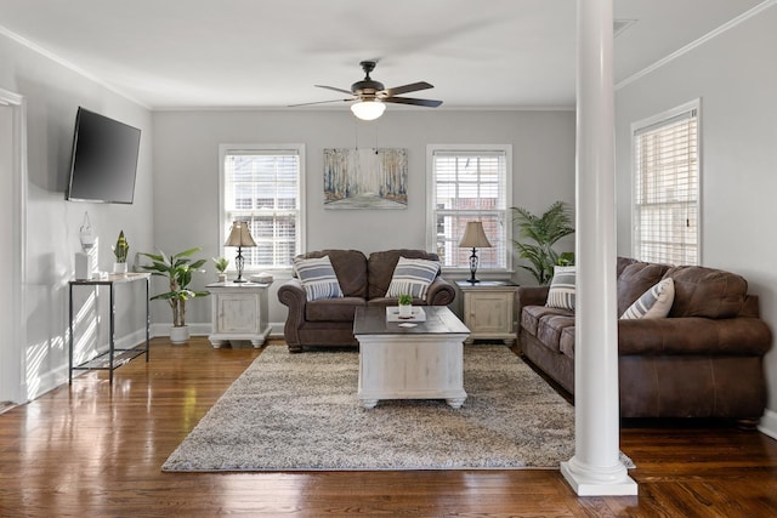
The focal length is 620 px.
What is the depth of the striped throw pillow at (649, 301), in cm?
413.3
